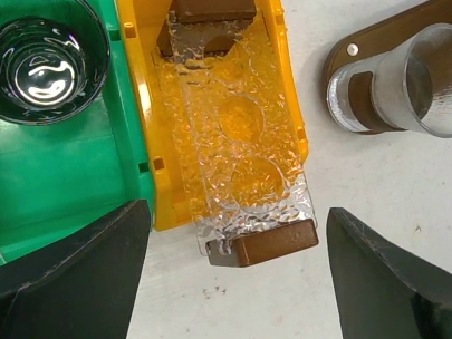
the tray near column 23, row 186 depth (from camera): 33.6 centimetres.
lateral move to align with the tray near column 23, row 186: Left 17.2 centimetres.
